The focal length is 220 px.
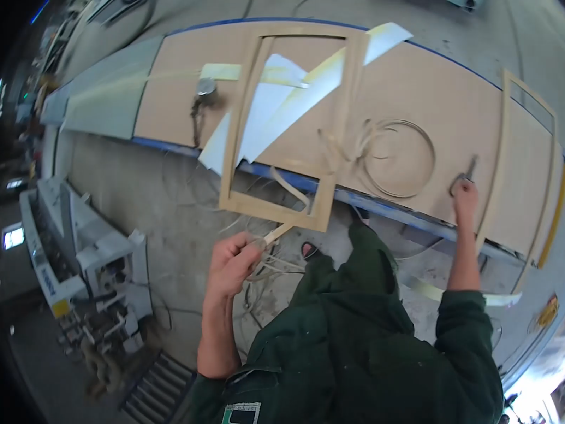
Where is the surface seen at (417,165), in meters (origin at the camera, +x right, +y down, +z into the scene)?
(0.435, -0.153, 0.595)

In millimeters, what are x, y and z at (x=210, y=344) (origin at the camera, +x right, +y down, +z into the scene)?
(-135, 237, 325)

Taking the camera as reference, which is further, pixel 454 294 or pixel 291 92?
pixel 291 92

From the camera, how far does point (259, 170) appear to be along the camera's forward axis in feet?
2.596

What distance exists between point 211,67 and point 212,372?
998 mm

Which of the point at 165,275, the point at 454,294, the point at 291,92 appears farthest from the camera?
the point at 165,275

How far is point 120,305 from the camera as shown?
154.1 cm

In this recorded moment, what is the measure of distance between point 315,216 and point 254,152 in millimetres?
315

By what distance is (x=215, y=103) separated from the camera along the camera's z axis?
774mm

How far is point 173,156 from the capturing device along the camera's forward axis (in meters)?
1.500

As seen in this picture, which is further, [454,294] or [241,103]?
[241,103]

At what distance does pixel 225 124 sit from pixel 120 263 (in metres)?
1.933

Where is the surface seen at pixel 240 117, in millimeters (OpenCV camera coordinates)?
(-160, -349, 742)

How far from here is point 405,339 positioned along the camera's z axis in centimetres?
23.7

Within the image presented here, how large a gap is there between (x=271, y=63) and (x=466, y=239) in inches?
32.49

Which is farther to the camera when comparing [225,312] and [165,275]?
[165,275]

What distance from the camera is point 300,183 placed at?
747 mm

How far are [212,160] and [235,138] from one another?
130mm

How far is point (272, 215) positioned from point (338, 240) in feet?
2.368

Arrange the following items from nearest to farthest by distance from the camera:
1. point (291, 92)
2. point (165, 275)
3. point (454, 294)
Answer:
1. point (454, 294)
2. point (291, 92)
3. point (165, 275)

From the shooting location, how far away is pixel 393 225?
120.8cm

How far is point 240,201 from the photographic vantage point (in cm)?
80.2

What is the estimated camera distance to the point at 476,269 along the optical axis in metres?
0.317
